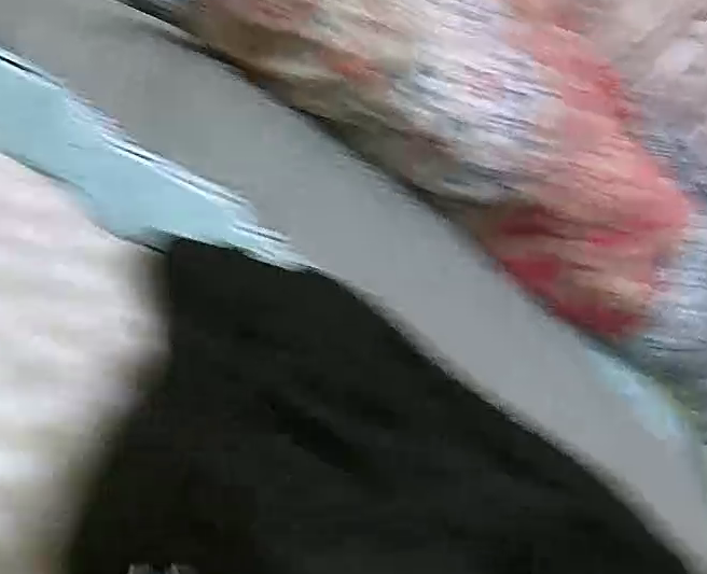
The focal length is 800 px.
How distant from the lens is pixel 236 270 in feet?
1.55

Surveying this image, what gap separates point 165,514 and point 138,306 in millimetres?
122

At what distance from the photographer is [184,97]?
1.857ft

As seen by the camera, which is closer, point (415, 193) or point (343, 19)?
point (343, 19)

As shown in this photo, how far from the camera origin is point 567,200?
73.9 cm

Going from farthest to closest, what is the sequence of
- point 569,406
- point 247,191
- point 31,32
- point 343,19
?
point 569,406, point 343,19, point 247,191, point 31,32

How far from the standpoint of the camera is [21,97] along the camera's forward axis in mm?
446

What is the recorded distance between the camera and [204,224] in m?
0.49

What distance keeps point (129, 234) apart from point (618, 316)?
0.56 meters

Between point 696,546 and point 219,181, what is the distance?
0.62m

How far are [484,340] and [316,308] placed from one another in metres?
0.23

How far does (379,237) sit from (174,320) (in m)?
0.26

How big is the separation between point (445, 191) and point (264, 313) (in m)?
0.31

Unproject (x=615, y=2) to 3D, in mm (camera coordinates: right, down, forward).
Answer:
(466, -490, 1274)

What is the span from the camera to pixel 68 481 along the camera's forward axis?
29.9 cm

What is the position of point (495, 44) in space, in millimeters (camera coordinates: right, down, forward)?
(143, -233, 744)

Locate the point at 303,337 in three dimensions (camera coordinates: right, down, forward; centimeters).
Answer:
(-2.9, 2.9, 45.9)

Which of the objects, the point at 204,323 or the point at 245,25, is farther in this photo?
the point at 245,25

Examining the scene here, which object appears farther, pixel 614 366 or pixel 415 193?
pixel 614 366

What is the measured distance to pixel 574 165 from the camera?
0.74m

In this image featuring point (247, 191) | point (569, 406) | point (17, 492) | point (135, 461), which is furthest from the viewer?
point (569, 406)

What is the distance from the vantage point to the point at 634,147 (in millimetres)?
824

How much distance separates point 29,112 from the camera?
1.449 ft
